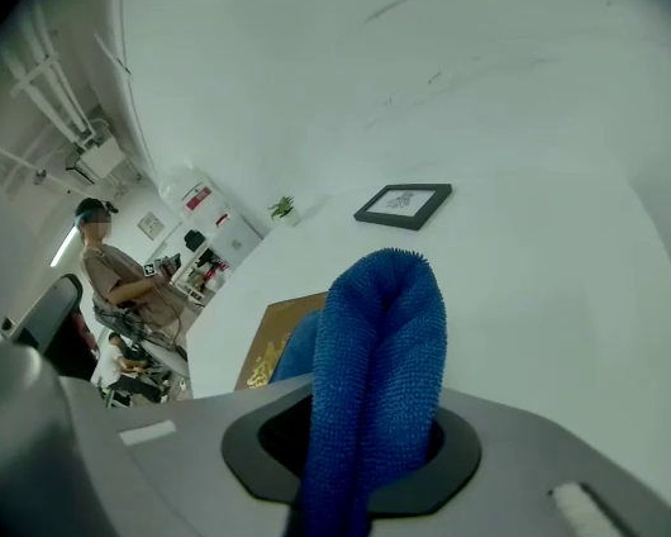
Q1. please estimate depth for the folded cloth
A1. approx. 67 mm

